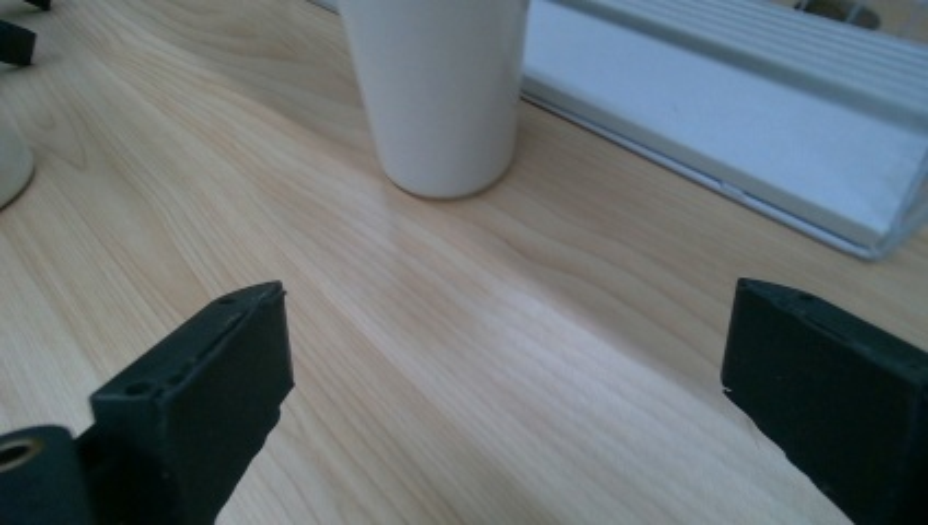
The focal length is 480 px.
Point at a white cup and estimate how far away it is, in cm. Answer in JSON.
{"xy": [436, 49], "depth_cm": 16.3}
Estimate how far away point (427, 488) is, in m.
0.147
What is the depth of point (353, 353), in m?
0.175
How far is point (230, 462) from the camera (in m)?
0.069
